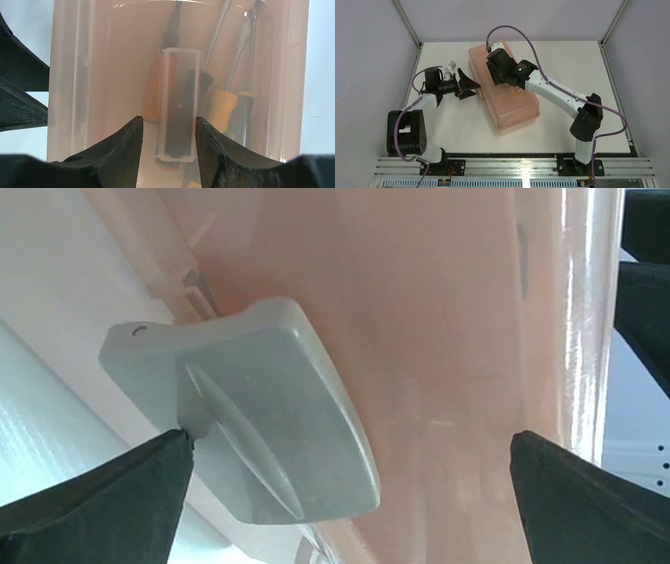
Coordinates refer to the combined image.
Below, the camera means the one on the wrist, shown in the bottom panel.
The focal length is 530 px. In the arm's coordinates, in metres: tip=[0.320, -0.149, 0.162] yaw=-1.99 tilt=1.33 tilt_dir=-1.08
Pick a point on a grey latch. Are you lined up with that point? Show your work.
Grey latch: at (265, 412)
Going straight down, the gripper lands at: (4, 418)
Offset right in the picture ≈ -0.025 m (measured in the arm's xy plane; from this camera angle, the point appears right of the landing spot)
Offset up in the picture ≈ 0.009 m
Picture right, in the arm's axes = (cos(yaw), sin(yaw)) = (cos(-1.99), sin(-1.99)) = (-0.407, -0.913)
Picture up, in the arm's axes = (-sin(yaw), cos(yaw)) = (0.913, -0.407)
Move = offset right * picture right + offset up * picture up = -0.025 * (-0.407, -0.913) + 0.009 * (0.913, -0.407) = (0.018, 0.019) m
New position = tip + move = (0.320, -0.149) + (0.018, 0.019) = (0.338, -0.130) m
Length of the move = sqrt(0.018^2 + 0.019^2) = 0.026 m
Lined up (within 0.02 m)? 0.026 >= 0.02, so no
